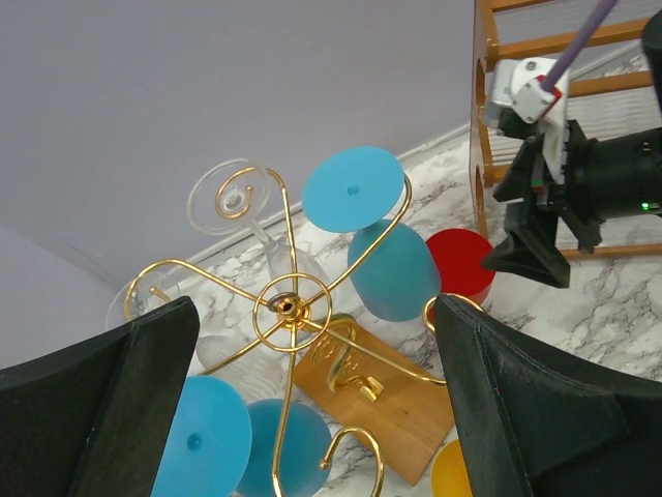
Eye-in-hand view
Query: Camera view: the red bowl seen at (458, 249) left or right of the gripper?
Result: right
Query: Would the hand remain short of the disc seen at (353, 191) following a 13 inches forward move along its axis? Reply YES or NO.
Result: NO
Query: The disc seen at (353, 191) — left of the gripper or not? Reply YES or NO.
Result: NO
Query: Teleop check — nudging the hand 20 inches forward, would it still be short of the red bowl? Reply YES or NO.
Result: NO
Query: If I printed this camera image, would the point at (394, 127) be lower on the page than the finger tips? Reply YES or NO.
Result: NO
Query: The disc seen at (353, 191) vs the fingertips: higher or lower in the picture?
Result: higher
